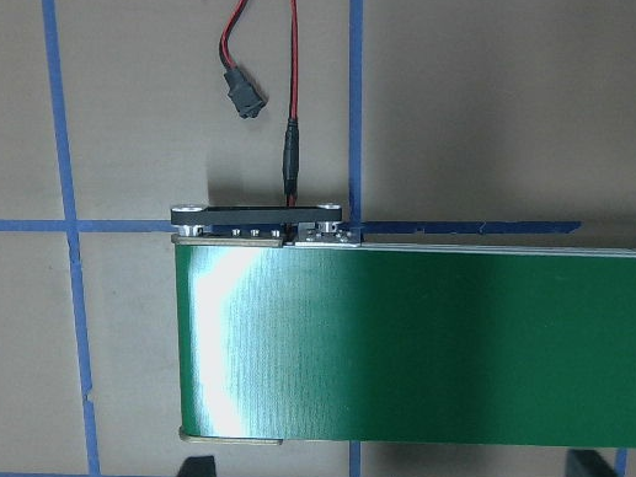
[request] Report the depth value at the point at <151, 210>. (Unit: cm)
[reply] 48.5
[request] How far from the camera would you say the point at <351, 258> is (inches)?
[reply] 16.0
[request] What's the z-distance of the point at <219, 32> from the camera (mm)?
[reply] 456
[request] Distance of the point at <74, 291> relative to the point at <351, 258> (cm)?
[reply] 25.5
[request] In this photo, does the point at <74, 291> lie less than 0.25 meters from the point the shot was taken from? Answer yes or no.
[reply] no
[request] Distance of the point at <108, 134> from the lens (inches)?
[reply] 18.7
